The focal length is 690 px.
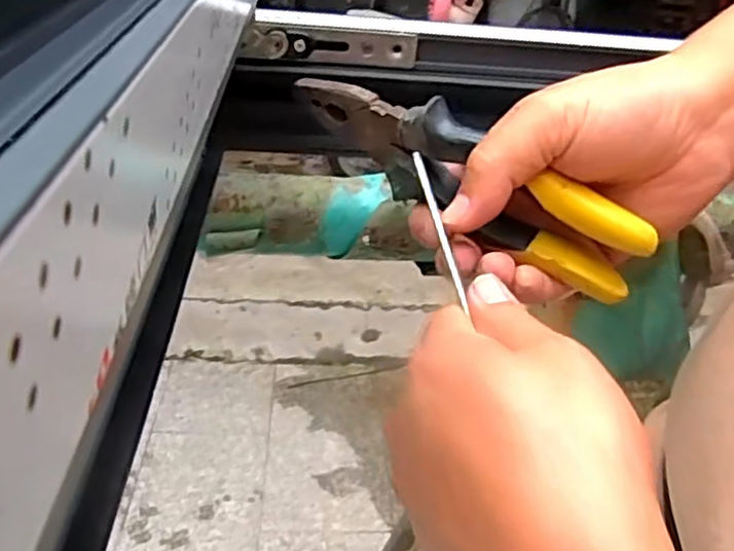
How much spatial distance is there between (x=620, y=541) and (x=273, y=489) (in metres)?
1.56

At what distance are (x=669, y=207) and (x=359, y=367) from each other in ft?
5.79

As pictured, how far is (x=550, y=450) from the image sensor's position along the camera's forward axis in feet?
0.71

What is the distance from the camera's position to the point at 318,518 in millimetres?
1596

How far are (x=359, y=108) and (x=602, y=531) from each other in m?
0.24

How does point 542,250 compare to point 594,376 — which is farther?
point 542,250

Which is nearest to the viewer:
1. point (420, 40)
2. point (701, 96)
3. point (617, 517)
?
point (617, 517)

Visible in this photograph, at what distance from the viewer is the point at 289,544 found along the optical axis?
1.52 meters

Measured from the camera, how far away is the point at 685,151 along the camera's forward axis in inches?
12.22

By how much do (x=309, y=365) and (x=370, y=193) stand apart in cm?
167.4

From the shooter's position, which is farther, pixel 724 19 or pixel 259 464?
pixel 259 464

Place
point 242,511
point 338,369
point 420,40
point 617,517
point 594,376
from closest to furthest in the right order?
point 617,517 → point 594,376 → point 420,40 → point 242,511 → point 338,369

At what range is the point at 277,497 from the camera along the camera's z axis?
1642mm

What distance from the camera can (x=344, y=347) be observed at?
6.927 feet

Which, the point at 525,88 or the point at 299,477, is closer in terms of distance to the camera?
the point at 525,88

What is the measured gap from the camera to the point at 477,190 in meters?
0.31

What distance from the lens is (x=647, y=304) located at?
44.2 centimetres

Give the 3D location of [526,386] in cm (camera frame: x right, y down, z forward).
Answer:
(5.4, 3.7, 23.4)

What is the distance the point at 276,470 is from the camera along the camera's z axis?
171.5 cm

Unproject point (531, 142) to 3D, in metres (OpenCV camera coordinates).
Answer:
(0.072, -0.058, 0.303)

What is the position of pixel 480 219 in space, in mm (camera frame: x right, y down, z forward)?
(52, -26, 315)

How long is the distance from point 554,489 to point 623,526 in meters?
0.02

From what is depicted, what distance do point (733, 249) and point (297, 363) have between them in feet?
5.62
